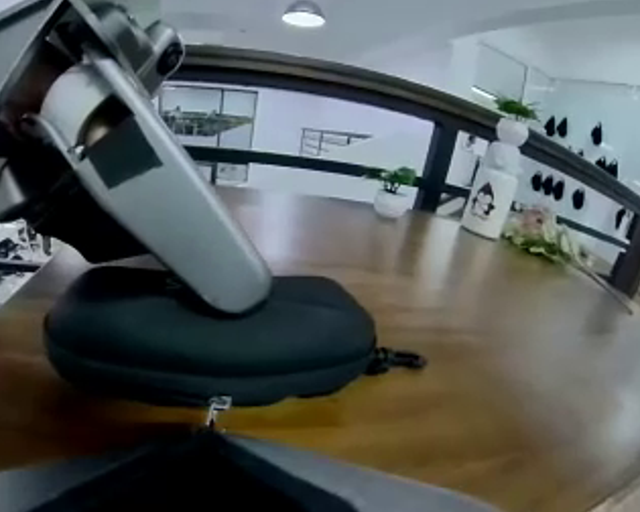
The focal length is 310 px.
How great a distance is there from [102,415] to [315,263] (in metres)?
0.25

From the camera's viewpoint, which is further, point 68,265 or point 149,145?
point 68,265

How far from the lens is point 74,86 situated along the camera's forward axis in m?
0.07

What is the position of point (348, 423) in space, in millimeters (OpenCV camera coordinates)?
(18, 81, 144)

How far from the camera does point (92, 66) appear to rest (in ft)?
0.23

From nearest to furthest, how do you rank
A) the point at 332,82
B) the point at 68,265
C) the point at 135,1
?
the point at 135,1, the point at 68,265, the point at 332,82

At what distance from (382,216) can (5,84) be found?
57.1 cm

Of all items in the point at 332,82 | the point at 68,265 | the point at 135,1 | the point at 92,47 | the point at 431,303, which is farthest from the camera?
the point at 332,82

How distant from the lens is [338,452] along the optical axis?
127mm

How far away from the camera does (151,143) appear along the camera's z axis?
7.9cm

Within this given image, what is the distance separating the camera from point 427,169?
0.86 m

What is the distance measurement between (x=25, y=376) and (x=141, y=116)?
5.35 inches

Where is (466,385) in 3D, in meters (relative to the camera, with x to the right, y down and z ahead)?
(0.100, 0.080, 0.199)

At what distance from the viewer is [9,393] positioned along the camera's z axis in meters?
0.08

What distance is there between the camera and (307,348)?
0.397 ft

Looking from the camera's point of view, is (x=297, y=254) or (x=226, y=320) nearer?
(x=226, y=320)

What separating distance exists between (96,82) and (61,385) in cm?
13.4

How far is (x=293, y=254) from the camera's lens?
32.7 cm

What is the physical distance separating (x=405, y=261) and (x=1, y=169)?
1.272ft

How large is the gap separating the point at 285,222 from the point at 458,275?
229 mm

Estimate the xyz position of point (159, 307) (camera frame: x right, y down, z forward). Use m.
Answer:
(-0.058, 0.019, 0.101)

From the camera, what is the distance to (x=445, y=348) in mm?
233

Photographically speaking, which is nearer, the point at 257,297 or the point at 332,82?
the point at 257,297
